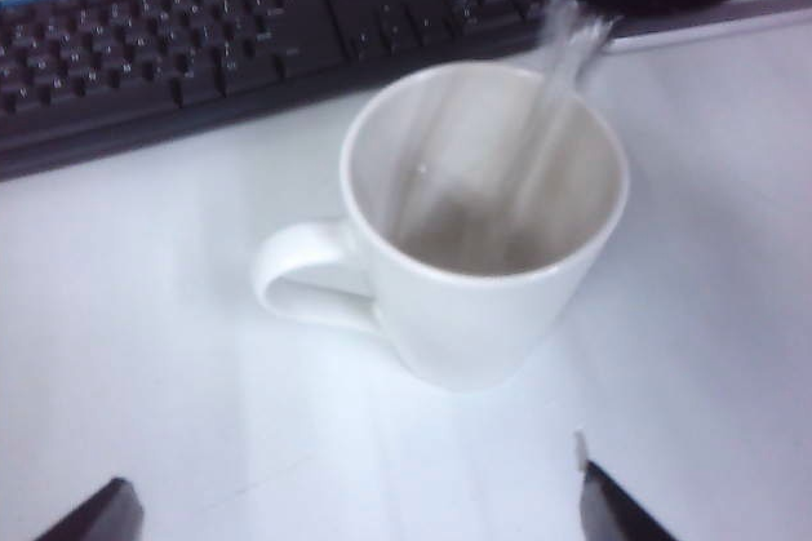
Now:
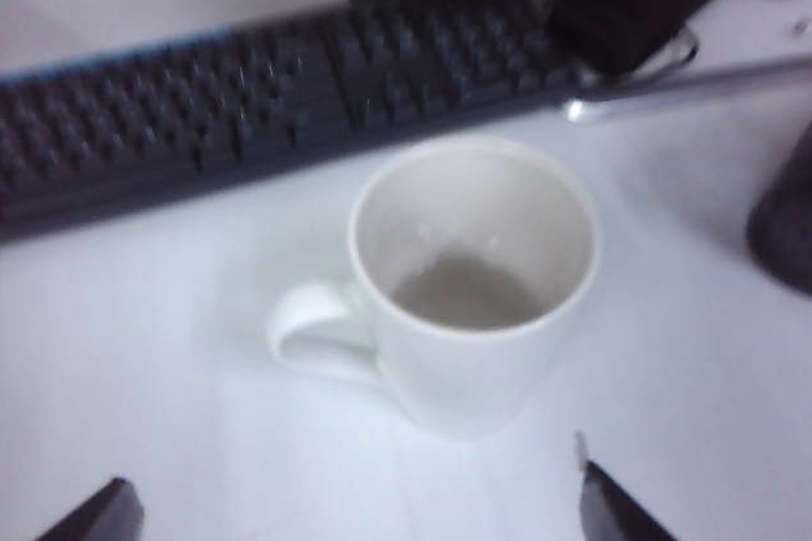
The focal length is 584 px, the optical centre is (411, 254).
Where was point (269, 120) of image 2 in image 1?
[255, 54]
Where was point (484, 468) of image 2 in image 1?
[486, 423]
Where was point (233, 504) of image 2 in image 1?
[221, 460]
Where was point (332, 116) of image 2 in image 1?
[324, 50]
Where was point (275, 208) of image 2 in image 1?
[263, 150]
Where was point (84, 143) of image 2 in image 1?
[55, 78]
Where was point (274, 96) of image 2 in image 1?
[261, 28]
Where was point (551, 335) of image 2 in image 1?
[567, 279]
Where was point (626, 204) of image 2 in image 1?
[640, 147]
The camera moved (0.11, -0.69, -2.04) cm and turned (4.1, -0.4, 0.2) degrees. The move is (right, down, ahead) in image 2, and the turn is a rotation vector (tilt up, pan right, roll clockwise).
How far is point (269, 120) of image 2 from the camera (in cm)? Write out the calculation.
Match in image 1: (255, 54)
Lens distortion: small
Without the rotation = (255, 54) rotated by (-4.1, 0.4, -0.2) degrees = (262, 100)
Disparity in y = 100 - 120 = -20 px
Pixels from centre = 100 - 254 = -154 px
Depth = (focal length × move down - pixels from centre × move ahead) / disparity = (584 × (-0.69) - (-154) × (-2.04)) / (-20) = (-402.96 - 314.16) / (-20) = -717.12 / (-20) = 35.9 cm
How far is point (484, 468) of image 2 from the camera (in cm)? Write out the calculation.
Match in image 1: (486, 423)
Lens distortion: small
Without the rotation = (486, 423) rotated by (-4.1, 0.4, -0.2) degrees = (493, 469)
Disparity in x = 493 - 484 = 9 px, too small to triangulate
Estimated depth ≈ 27.3 cm
